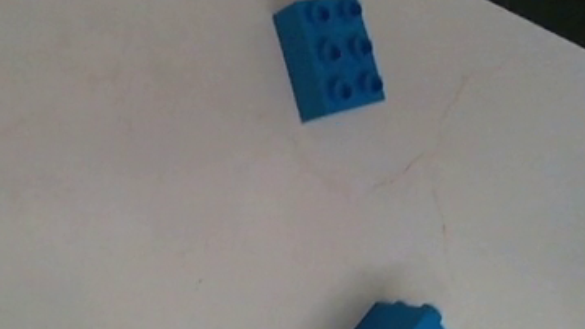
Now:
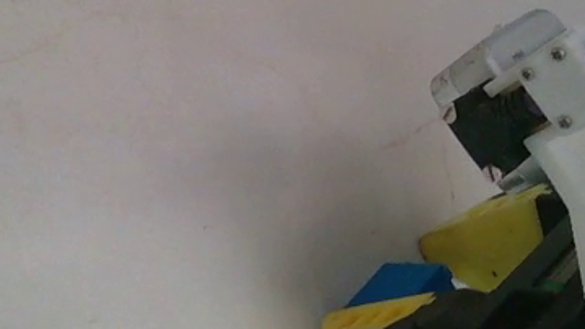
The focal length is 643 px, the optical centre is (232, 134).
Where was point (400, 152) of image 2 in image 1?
[390, 190]
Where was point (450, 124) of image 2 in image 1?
moved
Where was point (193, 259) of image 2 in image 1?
[189, 313]
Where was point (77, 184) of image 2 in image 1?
[74, 250]
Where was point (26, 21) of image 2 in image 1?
[19, 93]
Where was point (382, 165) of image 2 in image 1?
[372, 205]
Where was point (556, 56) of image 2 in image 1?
moved
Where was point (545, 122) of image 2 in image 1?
moved
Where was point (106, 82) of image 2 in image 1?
[99, 146]
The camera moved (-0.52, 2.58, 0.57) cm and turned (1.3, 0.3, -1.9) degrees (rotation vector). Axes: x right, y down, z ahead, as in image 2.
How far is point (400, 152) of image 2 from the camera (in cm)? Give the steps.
Same point in image 1: (390, 190)
Lens distortion: small
Corrected for the turn = (390, 190) rotated by (-1.3, -0.3, 1.9) degrees = (385, 210)
Parallax in y = 210 - 152 = 58 px
Pixels from centre = 210 - 134 = 76 px
Depth = (focal length * move down - pixels from centre * move ahead) / parallax = (643 * 2.58 - 76 * 0.57) / 58 = (1658.94 - 43.32) / 58 = 1615.62 / 58 = 27.9 cm
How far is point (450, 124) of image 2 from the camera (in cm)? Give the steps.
Same point in image 1: it moved, so can't triangulate
Depth by eye: about 17.8 cm
